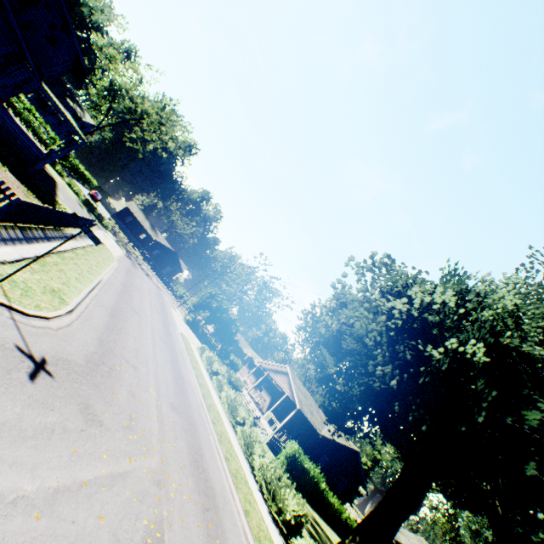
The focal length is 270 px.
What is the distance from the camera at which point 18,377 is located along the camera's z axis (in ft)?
17.1

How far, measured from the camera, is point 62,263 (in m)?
11.7

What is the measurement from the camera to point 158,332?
19172 millimetres

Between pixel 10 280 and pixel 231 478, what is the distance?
415 inches

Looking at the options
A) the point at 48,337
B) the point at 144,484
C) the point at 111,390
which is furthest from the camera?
the point at 111,390

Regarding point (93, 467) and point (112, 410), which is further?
point (112, 410)

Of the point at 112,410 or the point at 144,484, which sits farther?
the point at 112,410

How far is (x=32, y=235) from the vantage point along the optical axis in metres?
10.9

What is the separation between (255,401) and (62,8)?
136ft

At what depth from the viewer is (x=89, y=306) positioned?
1126cm

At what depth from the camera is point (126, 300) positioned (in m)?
17.6

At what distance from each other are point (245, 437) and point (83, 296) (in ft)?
40.3

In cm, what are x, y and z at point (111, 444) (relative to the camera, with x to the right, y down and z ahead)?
(-368, 395, 624)

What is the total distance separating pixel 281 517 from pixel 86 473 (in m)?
10.8

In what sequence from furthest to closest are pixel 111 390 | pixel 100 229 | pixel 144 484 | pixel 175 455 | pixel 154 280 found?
pixel 154 280 > pixel 100 229 > pixel 175 455 > pixel 111 390 > pixel 144 484

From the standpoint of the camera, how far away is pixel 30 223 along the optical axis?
11414mm

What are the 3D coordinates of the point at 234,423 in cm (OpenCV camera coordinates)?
(-251, 1007, 1805)

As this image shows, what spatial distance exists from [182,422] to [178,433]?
1.17 m

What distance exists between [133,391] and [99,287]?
766 cm

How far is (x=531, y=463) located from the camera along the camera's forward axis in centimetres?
1009

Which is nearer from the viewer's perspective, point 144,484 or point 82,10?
point 144,484

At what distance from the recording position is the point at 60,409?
5.61 metres

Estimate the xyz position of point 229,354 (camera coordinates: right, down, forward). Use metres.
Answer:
(-7.16, 13.83, 45.38)
